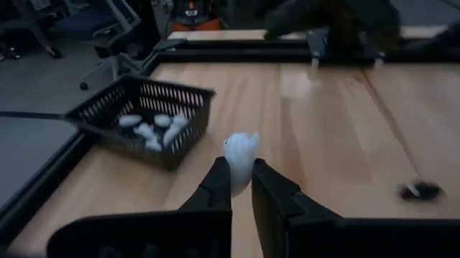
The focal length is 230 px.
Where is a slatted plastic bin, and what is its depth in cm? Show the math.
Position in the image: (144, 97)
Edges: (98, 93), (202, 135)
Size in the image = √((202 - 98)² + (135 - 93)²) = 112 px
True size ≈ 15.3 cm
Distance from the camera = focal length · true size / size in the image = 230 · 15.3 / 112 = 31.4 cm
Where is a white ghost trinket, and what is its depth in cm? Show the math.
Position in the image: (240, 144)
Edges: (241, 132), (241, 191)
Size in the image = 191 - 132 = 59 px
True size ≈ 2.8 cm
Distance from the camera = focal length · true size / size in the image = 230 · 2.8 / 59 = 10.9 cm
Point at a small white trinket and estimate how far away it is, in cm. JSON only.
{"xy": [128, 120], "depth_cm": 32.4}
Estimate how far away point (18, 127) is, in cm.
174.6
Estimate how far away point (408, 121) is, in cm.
30.0
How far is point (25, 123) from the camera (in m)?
1.779
